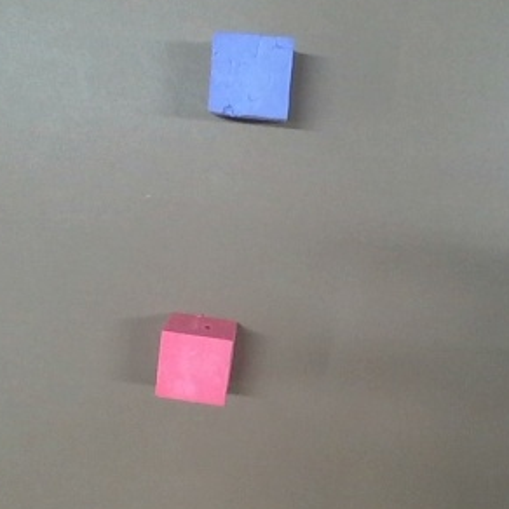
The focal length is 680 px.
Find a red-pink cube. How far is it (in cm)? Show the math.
Pixel: (196, 361)
Edge pixels: (189, 402), (201, 316)
Size in pixels = sqrt((201 - 189)^2 + (402 - 316)^2) = 87 px
Real size: about 7.7 cm
Depth = focal length * real size / size in pixels = 680 * 7.7 / 87 = 60.2 cm
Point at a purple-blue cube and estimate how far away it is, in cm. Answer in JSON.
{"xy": [253, 77], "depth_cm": 51.1}
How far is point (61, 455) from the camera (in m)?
0.655
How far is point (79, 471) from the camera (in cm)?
65.8
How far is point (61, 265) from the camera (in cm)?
60.9
